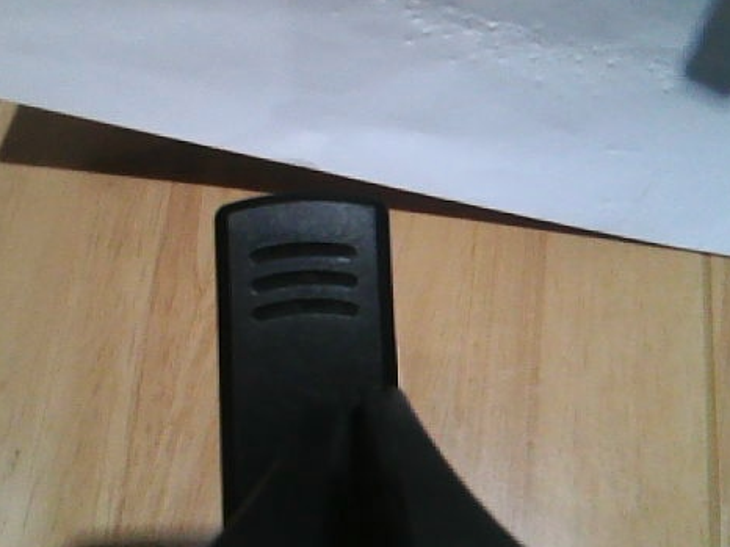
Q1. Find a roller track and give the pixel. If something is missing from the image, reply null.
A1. null

Q2. Locate the paper and estimate the distance from the camera (millimeters). If something is missing from the image, reply null.
A2. (389, 49), 207 millimeters

